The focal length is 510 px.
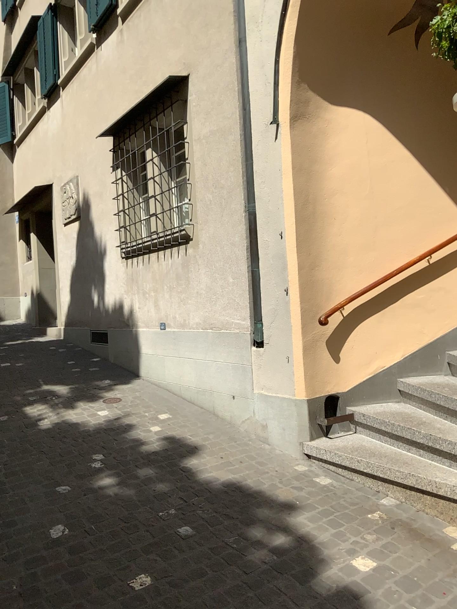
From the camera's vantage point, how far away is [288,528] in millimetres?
2729

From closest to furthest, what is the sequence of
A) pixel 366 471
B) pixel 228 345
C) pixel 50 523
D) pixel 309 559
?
pixel 309 559 → pixel 50 523 → pixel 366 471 → pixel 228 345

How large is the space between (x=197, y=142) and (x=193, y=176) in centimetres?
30

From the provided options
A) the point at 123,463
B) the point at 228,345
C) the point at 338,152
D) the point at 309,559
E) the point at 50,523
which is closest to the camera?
the point at 309,559

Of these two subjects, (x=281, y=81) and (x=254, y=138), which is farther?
(x=254, y=138)

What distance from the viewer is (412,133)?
12.9 feet

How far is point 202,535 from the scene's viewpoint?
8.81ft

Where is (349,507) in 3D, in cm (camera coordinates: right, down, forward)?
(69, 117, 292)

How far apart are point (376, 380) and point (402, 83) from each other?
230cm

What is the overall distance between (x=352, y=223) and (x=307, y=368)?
1.16m

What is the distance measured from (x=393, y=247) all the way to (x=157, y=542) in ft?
8.73

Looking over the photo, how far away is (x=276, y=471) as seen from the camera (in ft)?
11.2

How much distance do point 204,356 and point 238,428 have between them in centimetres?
74

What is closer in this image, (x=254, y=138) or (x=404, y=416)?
(x=404, y=416)

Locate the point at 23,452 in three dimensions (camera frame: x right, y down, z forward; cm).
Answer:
(-152, 110, 376)

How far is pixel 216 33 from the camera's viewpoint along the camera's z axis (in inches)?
168

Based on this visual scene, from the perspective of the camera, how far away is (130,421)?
14.3ft

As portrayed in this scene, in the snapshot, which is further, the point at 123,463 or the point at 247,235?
the point at 247,235

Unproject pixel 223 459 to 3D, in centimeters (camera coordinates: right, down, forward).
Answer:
(-4, 110, 358)

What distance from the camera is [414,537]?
2600mm

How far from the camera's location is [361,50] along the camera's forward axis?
152 inches

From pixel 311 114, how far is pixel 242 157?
623 mm

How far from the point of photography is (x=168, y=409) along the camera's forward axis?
15.4ft
